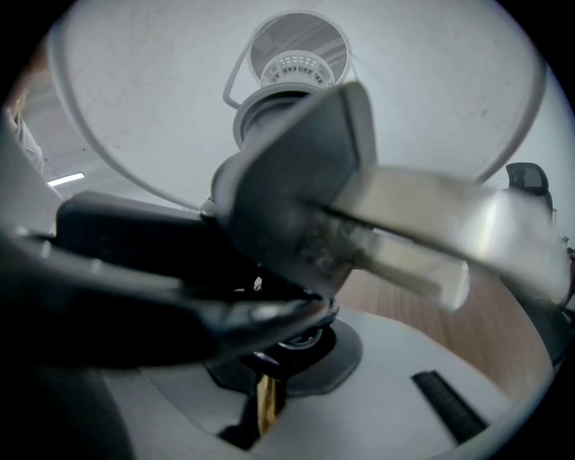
Question: Need to know the nearer one: the spot at x=393, y=287 or the spot at x=367, y=276.
Answer: The spot at x=393, y=287, by the look of it.

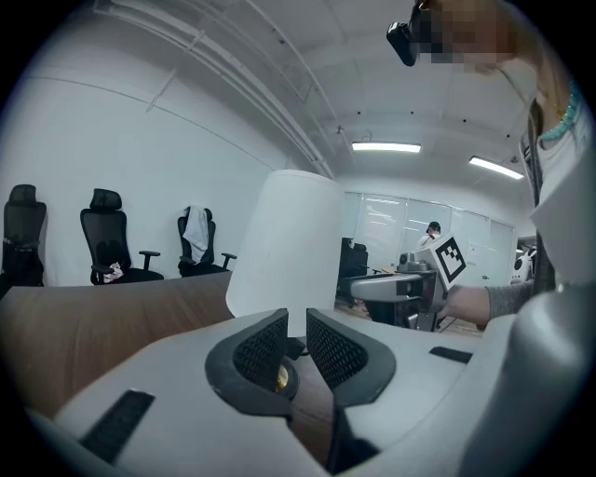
Question: Need to know the nearer one: the spot at x=291, y=110 or the spot at x=365, y=250.
Answer: The spot at x=291, y=110, by the look of it.

